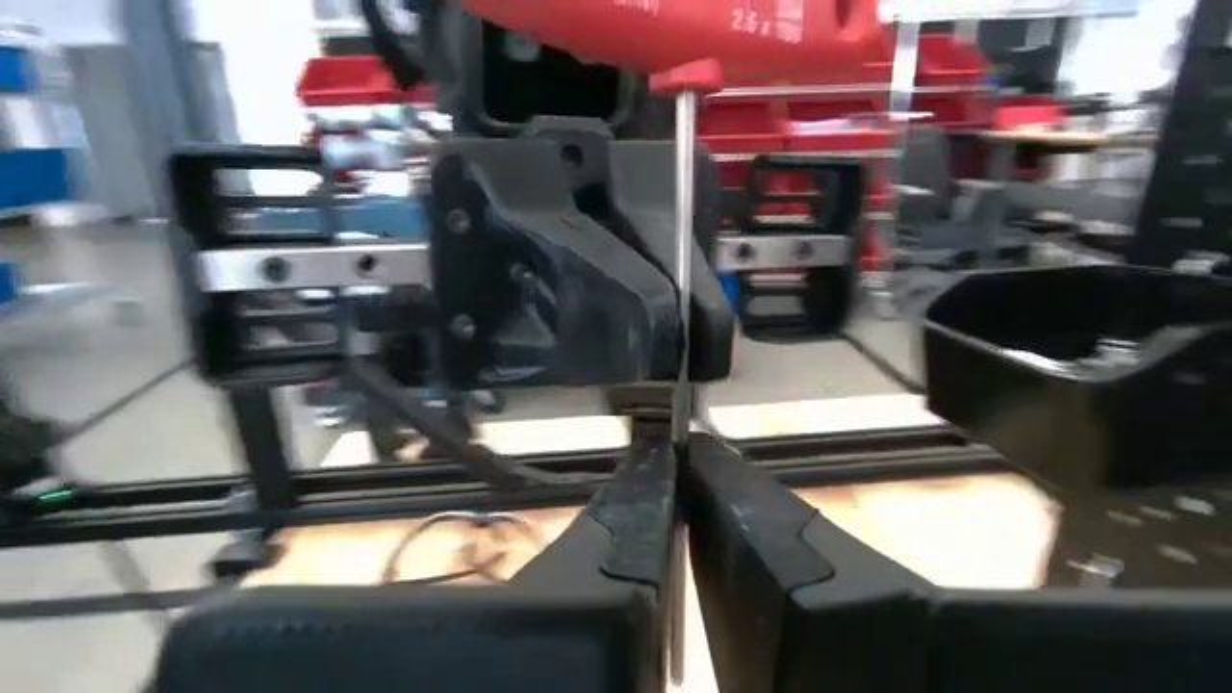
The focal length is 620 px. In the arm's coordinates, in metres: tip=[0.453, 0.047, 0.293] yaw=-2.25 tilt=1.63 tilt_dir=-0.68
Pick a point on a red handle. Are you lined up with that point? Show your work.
Red handle: at (674, 39)
Where the gripper would land if lowered vertically: (678, 455)
Offset right in the image ≈ 0.002 m
Offset up in the image ≈ 0.000 m
Image right, in the arm's axes = (cos(yaw), sin(yaw)) = (cos(-2.25), sin(-2.25)) = (-0.628, -0.778)
Image up, in the arm's axes = (-sin(yaw), cos(yaw)) = (0.778, -0.628)
Move = offset right × image right + offset up × image up = 0.002 × (-0.628, -0.778) + 0.000 × (0.778, -0.628) = (-0.001, -0.002) m
Goal = tip + move = (0.453, 0.047) + (-0.001, -0.002) = (0.452, 0.045) m
Length of the move = √((-0.001)² + (-0.002)²) = 0.002 m
Lined up (within 0.02 m)? 0.002 < 0.02, so yes
